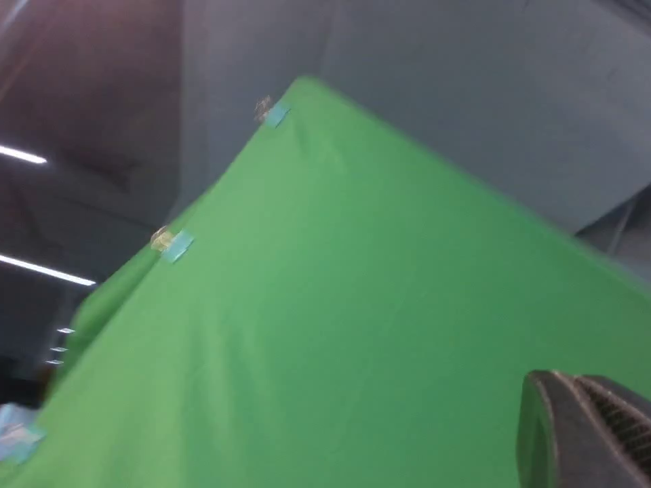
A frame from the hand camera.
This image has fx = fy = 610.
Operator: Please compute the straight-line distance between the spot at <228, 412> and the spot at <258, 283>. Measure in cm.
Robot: 14.6 cm
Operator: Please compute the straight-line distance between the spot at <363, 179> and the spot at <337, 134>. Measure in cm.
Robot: 9.1 cm
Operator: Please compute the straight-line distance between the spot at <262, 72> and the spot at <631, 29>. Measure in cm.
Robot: 115.8 cm
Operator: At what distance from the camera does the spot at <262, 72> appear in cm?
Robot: 211.2 cm
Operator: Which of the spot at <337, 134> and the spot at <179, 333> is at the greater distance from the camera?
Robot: The spot at <337, 134>
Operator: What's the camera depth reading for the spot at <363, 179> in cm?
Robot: 75.6 cm
